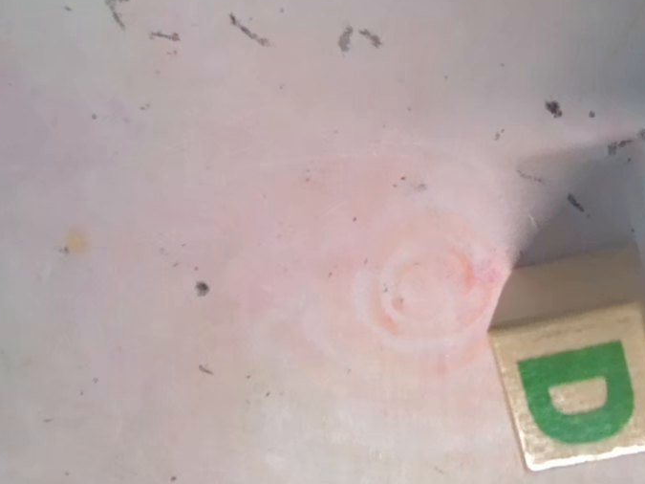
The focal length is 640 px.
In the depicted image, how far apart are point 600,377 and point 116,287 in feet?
0.41

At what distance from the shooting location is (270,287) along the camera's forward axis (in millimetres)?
171

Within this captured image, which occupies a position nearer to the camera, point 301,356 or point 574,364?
point 574,364

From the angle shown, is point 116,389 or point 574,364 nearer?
point 574,364

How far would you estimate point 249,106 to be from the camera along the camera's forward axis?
0.16 metres

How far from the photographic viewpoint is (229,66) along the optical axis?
15.8cm

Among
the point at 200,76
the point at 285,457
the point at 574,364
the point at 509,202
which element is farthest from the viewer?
the point at 285,457

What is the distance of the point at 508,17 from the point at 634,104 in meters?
0.03

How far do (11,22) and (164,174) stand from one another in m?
0.05

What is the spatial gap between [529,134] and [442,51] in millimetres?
26

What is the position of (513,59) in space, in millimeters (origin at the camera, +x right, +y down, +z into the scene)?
(40, -36, 131)

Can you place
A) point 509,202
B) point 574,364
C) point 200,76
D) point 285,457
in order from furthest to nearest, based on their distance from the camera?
point 285,457, point 200,76, point 509,202, point 574,364

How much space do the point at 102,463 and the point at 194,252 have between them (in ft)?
0.21

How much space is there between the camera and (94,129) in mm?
177

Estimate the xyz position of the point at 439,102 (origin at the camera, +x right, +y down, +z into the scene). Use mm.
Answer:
(25, -29, 141)

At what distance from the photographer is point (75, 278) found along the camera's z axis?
19.2cm

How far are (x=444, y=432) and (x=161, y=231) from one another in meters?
0.08

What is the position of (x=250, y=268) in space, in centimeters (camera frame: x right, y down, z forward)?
(-1.5, 0.5, 17.2)

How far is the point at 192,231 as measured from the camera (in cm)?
17.5

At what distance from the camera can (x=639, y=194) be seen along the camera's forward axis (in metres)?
0.13

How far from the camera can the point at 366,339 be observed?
0.17 meters

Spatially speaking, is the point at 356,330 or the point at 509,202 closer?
the point at 509,202

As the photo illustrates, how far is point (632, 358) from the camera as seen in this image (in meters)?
0.11
